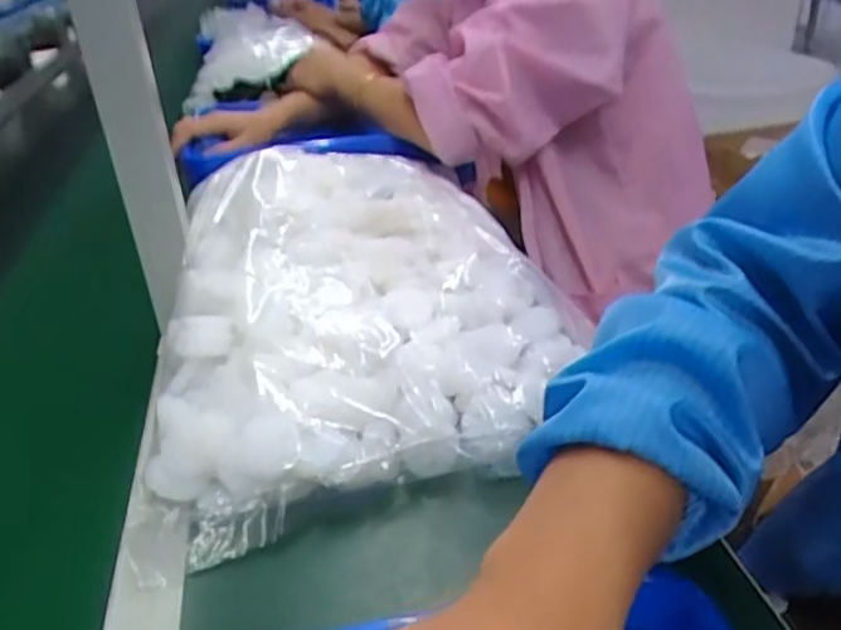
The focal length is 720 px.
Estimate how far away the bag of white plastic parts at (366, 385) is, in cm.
58.7
